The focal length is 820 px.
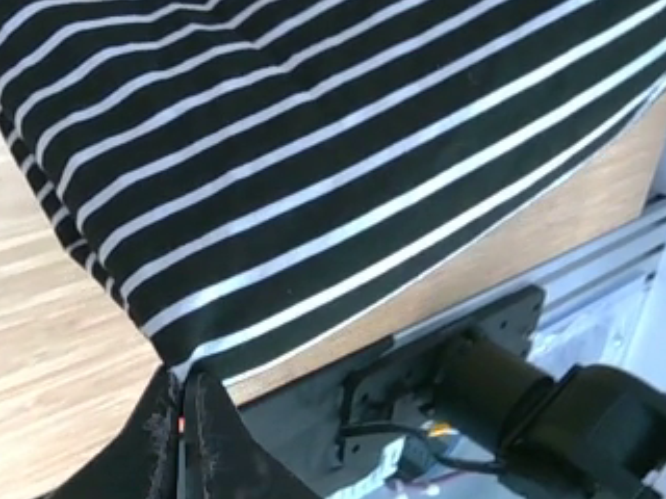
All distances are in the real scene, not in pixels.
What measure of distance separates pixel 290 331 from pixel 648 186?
60.0 cm

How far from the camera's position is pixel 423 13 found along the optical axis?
0.613 feet

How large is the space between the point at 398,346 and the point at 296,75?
358 mm

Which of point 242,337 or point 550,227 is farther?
point 550,227

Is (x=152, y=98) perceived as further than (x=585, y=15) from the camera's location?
No

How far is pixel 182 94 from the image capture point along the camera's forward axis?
16.6 centimetres

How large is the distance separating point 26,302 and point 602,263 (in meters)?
0.51

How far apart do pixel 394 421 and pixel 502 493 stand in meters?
0.23

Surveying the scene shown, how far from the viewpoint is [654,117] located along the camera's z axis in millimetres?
647

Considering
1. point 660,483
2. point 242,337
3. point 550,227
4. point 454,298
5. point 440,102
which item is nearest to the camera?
point 242,337

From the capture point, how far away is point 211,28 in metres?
0.18

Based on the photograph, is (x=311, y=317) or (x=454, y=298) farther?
(x=454, y=298)

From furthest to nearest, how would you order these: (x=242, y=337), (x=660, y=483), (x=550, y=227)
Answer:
(x=550, y=227) → (x=660, y=483) → (x=242, y=337)

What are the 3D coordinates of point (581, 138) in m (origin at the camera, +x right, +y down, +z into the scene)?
(0.056, -0.025, 0.198)

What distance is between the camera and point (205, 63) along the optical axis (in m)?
0.17

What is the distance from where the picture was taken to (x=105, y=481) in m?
0.09

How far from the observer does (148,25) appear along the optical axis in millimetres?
177

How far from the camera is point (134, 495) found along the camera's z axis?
0.08 meters

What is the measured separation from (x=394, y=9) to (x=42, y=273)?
0.18 meters

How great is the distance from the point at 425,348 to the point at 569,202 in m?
0.16

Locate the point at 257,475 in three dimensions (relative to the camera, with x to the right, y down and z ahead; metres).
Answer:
(-0.008, 0.025, 0.090)

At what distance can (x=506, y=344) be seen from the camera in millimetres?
599

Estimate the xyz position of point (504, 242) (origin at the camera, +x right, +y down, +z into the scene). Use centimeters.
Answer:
(11.1, -0.4, 56.4)
